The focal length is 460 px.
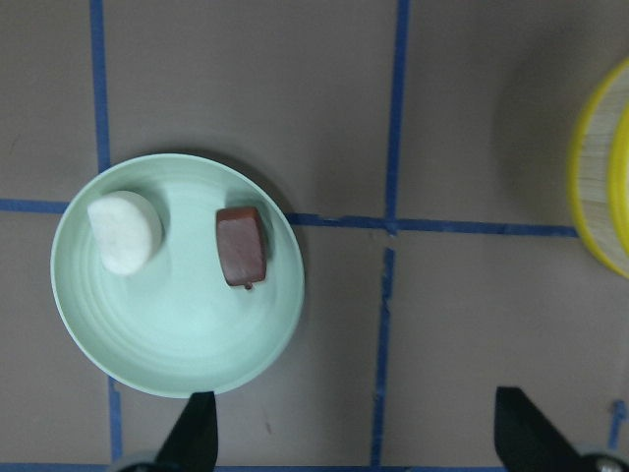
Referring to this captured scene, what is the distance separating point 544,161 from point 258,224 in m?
0.256

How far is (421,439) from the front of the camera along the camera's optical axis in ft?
1.449

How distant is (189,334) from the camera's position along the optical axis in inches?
15.83

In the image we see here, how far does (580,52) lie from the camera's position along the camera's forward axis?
0.384 m

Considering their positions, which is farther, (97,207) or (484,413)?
(484,413)

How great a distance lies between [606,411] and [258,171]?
41.2 centimetres

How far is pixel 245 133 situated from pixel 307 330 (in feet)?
0.599

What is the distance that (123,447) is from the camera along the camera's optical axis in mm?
424

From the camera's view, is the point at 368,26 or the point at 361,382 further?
the point at 361,382

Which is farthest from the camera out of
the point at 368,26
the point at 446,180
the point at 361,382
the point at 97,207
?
the point at 361,382

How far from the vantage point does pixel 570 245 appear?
416 mm

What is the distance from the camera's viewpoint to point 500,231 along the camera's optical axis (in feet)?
1.340

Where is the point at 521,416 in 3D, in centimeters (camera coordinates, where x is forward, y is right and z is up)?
(12.7, 5.7, -5.0)

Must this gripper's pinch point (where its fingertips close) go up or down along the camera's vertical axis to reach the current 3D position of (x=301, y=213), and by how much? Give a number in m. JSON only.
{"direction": "up", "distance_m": 0.078}

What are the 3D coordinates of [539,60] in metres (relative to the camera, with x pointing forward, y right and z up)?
(0.383, 0.187, 0.149)

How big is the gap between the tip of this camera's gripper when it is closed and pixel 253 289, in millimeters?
247

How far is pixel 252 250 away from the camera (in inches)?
13.88

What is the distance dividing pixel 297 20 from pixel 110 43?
0.148 metres

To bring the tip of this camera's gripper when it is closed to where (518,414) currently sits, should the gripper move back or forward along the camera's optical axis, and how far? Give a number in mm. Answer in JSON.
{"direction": "back", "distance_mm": 31}

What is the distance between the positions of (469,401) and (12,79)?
19.14 inches

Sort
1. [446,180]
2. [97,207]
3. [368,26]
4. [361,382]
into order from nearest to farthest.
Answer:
[97,207] < [368,26] < [446,180] < [361,382]

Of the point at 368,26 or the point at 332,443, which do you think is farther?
the point at 332,443

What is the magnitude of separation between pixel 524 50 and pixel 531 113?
0.052 m

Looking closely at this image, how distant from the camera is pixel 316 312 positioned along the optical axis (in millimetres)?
412

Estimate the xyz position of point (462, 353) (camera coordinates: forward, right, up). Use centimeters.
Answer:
(42.8, 13.6, -10.9)

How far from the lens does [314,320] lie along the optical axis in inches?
16.29

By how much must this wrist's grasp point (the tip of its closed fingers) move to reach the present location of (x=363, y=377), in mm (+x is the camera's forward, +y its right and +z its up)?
(267, 31, -73)
